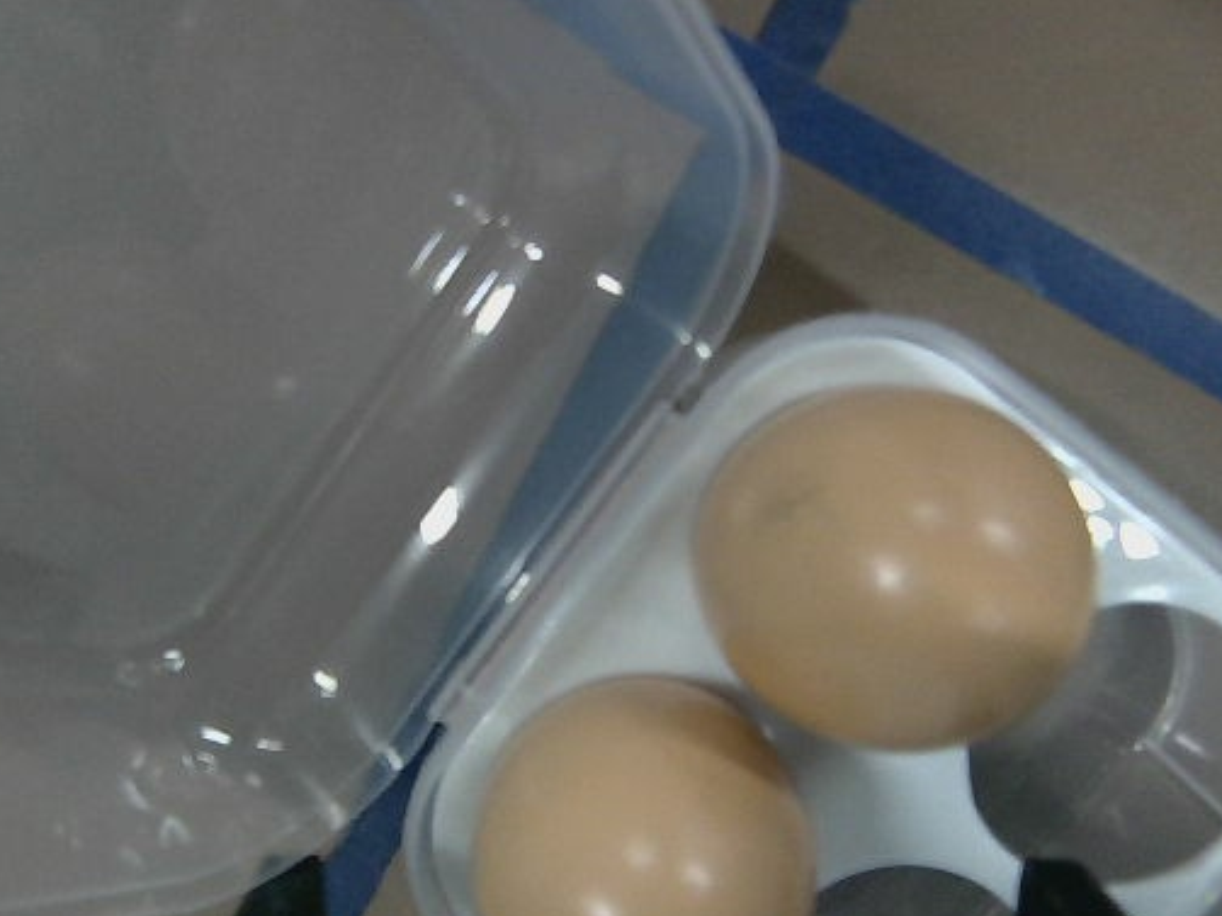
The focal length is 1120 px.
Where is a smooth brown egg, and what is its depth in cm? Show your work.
Pixel: (645, 844)
Opposite edges: (474, 864), (812, 864)
Apparent span = 812 - 474 = 338 px
Physical span: about 3.9 cm
Distance from the camera = focal length * physical span / apparent span = 1120 * 3.9 / 338 = 12.9 cm
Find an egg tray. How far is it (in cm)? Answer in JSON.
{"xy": [1162, 771], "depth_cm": 16.4}
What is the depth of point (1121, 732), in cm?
16.9
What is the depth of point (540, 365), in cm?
16.6
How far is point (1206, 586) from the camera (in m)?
0.14
